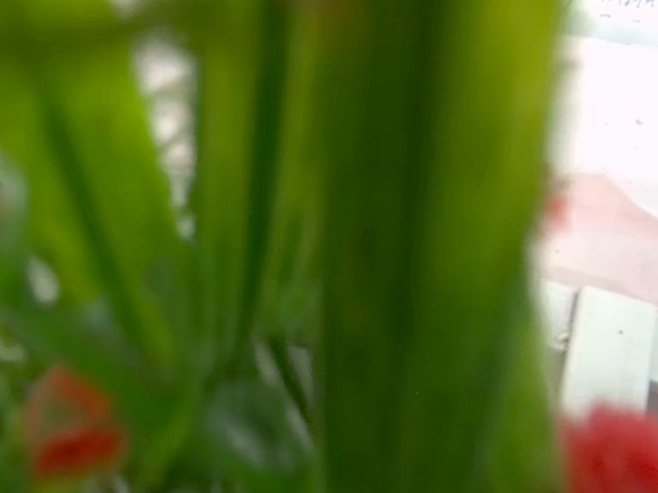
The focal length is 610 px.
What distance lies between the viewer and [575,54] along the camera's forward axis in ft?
0.824

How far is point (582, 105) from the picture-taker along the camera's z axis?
237 millimetres

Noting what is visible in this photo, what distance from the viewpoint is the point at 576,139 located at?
0.747ft

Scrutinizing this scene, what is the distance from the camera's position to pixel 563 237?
204 mm

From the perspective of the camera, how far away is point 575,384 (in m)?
0.156
